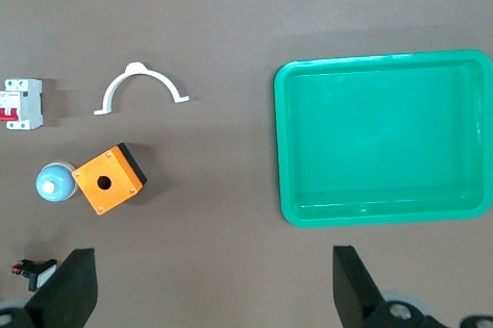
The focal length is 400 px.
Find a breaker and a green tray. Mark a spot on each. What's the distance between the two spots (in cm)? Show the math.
Breaker: at (17, 104), depth ≈ 59.2 cm
Green tray: at (385, 136), depth ≈ 64.3 cm
Gap across the image ≈ 56.3 cm
Depth gap = 64.3 - 59.2 = 5.1 cm
Straight-line distance = sqrt(gap across the image^2 + depth gap^2) = sqrt(56.3^2 + 5.1^2) = 56.5 cm
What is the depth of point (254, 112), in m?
0.647
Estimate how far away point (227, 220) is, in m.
0.666
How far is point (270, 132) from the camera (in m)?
0.649
